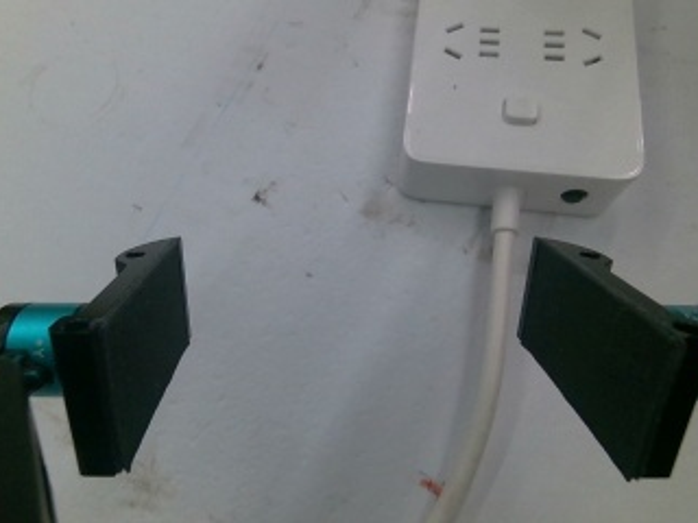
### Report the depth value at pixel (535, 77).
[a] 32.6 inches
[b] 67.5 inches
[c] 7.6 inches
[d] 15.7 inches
c

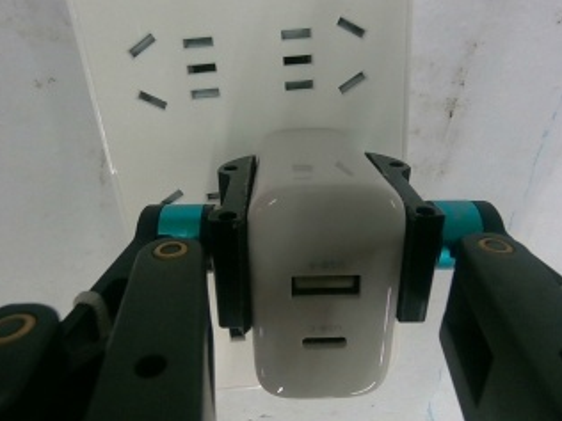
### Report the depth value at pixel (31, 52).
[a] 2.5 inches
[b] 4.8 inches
b

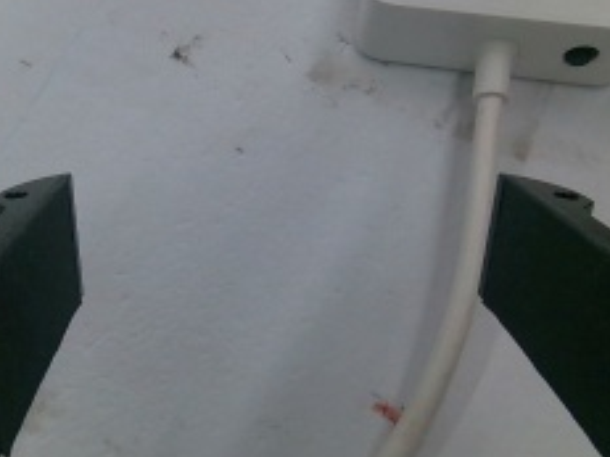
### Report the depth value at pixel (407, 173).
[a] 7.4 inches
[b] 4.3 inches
a

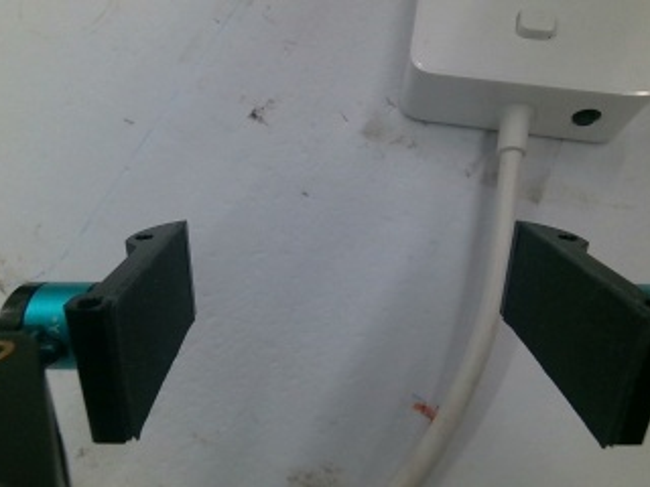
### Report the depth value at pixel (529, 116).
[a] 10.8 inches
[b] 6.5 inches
b

